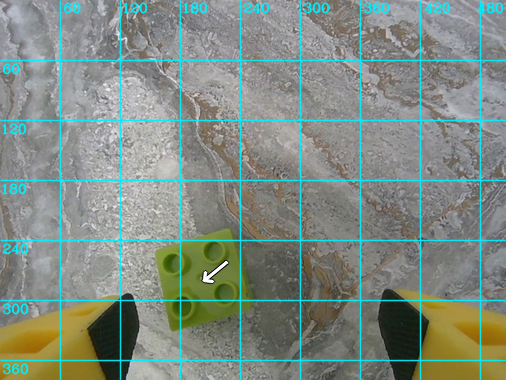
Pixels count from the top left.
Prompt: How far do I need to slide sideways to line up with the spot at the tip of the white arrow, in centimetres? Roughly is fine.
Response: left by 2

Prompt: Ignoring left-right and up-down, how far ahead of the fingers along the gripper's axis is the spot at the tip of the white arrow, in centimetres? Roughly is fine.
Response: 2

